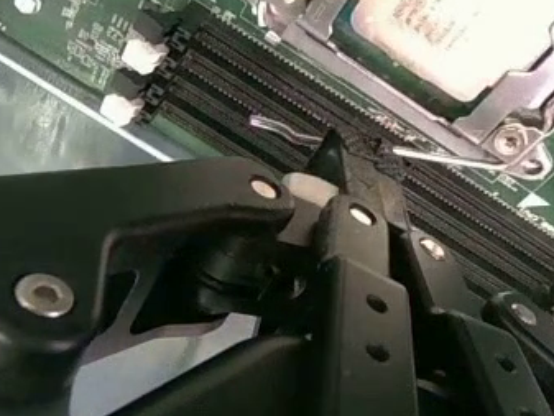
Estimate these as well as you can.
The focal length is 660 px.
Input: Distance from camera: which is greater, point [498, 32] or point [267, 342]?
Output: point [498, 32]
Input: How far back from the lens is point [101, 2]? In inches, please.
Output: approximately 7.4 inches
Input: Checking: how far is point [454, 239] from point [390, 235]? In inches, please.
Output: approximately 3.2 inches
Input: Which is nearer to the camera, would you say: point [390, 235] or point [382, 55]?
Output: point [390, 235]
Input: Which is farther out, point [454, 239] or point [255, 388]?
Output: point [454, 239]
